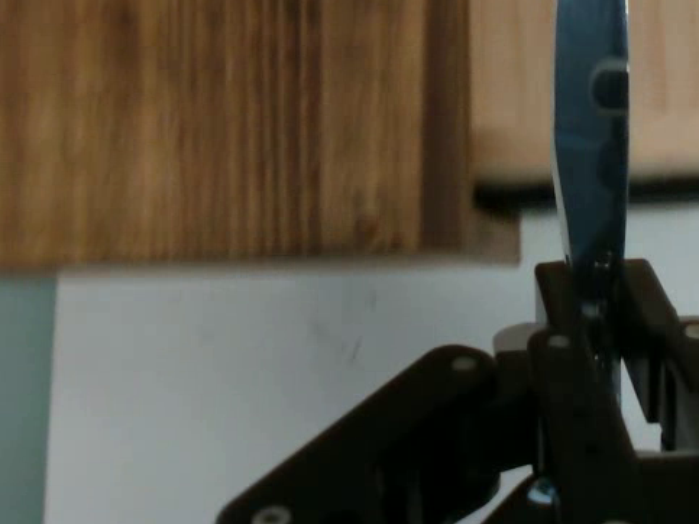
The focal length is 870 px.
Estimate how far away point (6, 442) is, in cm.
44.8
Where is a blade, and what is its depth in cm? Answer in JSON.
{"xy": [591, 67], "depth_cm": 17.5}
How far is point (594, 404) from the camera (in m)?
0.120
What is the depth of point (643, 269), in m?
0.183
